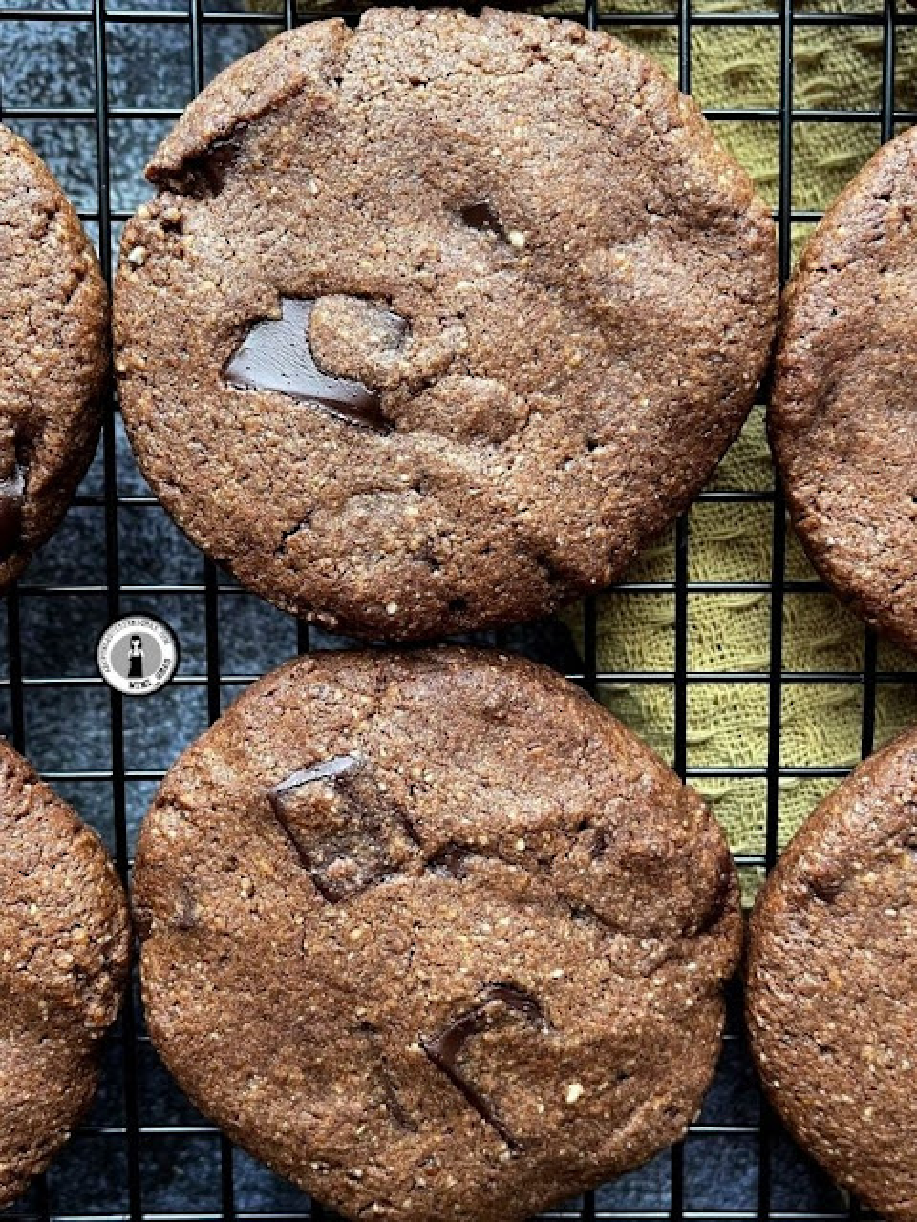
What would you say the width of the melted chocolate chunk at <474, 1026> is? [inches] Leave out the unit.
0.6
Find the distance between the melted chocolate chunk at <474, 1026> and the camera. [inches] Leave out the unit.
10.8
